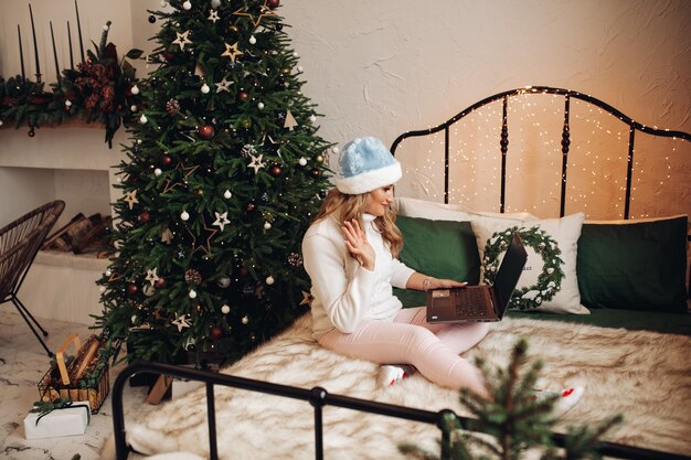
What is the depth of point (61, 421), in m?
2.38
